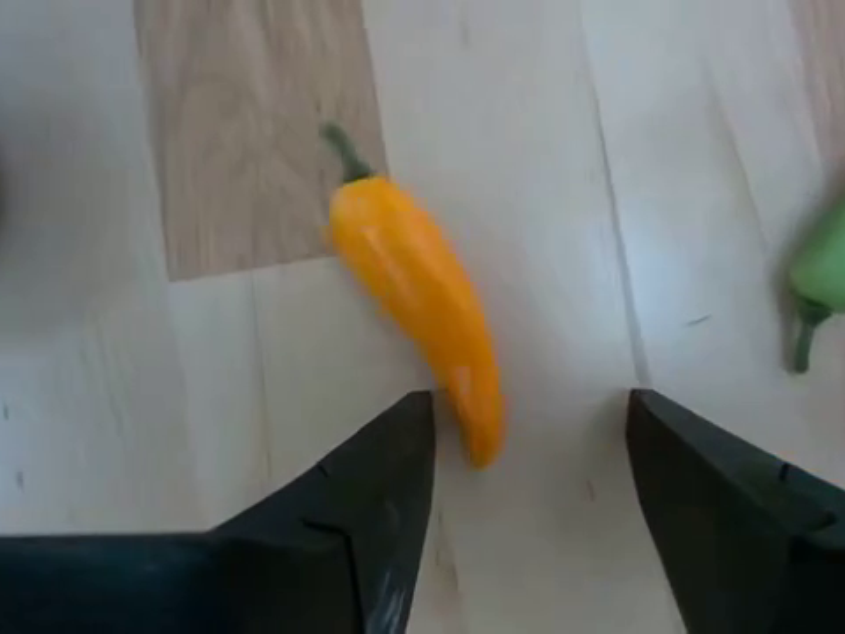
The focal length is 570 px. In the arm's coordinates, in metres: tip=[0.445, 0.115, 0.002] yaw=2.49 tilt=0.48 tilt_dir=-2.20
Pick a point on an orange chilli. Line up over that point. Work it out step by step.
Orange chilli: at (393, 247)
Going straight down, the gripper lands at: (532, 417)
Offset right in the image: about -0.025 m
Offset up in the image: about 0.030 m
Image right, in the arm's axes = (cos(yaw), sin(yaw)) = (cos(2.49), sin(2.49)) = (-0.795, 0.606)
Image up, in the arm's axes = (-sin(yaw), cos(yaw)) = (-0.606, -0.795)
Move = offset right * image right + offset up * image up = -0.025 * (-0.795, 0.606) + 0.030 * (-0.606, -0.795) = (0.002, -0.039) m
Goal = tip + move = (0.445, 0.115) + (0.002, -0.039) = (0.447, 0.076) m
Distance to move = sqrt(0.002^2 + (-0.039)^2) = 0.039 m
Already lined up (within 0.02 m)? 0.039 >= 0.02, so no
